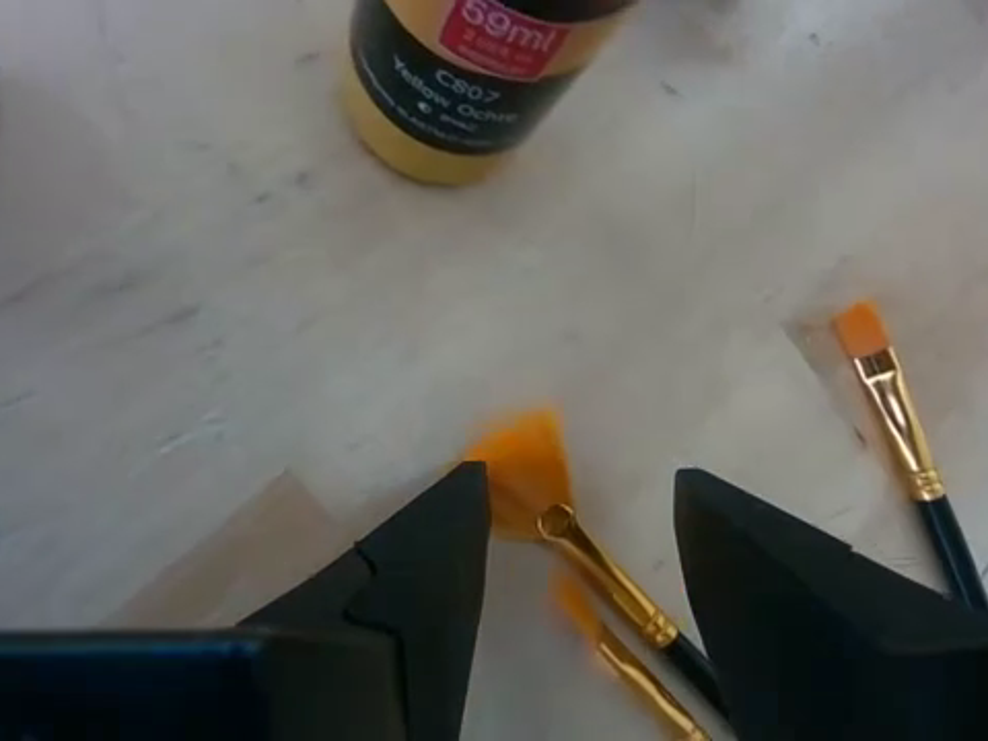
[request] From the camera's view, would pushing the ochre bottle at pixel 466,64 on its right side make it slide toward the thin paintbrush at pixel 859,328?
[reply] no
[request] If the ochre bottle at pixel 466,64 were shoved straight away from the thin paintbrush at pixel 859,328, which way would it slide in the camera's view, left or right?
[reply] left
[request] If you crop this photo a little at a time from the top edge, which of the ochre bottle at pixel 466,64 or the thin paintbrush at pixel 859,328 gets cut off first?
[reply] the ochre bottle
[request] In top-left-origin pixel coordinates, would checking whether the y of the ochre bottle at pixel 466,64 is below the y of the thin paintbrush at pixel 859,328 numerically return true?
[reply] yes
